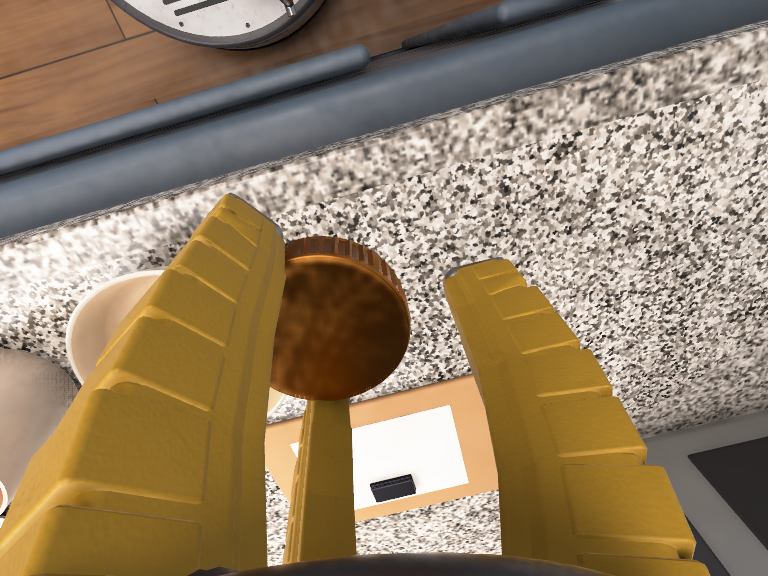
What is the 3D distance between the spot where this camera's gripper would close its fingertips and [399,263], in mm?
223

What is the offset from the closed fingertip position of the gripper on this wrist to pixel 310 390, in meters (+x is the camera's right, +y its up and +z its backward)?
(-0.015, -0.026, -0.006)

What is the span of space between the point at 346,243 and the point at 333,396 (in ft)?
0.180

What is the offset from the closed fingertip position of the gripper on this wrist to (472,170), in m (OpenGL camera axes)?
(0.081, 0.103, -0.185)

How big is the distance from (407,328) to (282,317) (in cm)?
4.0

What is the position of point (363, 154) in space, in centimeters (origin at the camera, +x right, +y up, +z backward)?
(-1.6, 10.2, -30.7)

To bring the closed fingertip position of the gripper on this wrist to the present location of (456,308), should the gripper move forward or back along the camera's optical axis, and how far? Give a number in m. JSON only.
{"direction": "back", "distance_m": 0.022}

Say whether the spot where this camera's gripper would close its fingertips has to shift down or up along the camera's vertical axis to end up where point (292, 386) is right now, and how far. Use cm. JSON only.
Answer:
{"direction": "down", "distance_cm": 2.4}

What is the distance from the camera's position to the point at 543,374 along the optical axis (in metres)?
0.083

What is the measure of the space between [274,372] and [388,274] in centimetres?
5.1

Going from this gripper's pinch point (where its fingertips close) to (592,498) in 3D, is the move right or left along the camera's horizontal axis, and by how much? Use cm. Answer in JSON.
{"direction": "right", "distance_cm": 4.2}

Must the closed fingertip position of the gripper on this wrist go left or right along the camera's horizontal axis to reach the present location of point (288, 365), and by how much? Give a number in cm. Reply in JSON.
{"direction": "left", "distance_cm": 2.2}

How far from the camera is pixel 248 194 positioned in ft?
1.033

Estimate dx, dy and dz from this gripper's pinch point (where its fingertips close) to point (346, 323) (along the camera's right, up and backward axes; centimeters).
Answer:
(-0.2, -0.1, 0.6)

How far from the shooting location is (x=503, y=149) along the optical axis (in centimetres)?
31.4

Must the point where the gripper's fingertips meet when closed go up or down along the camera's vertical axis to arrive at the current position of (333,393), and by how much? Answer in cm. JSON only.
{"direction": "down", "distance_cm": 2.7}

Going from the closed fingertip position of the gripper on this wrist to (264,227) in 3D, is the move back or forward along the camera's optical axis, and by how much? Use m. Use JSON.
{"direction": "back", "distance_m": 0.023}

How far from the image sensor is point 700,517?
0.399 meters

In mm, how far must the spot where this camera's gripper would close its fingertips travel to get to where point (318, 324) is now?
12

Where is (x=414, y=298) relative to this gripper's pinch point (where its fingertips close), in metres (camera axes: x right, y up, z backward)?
(0.039, 0.001, -0.238)
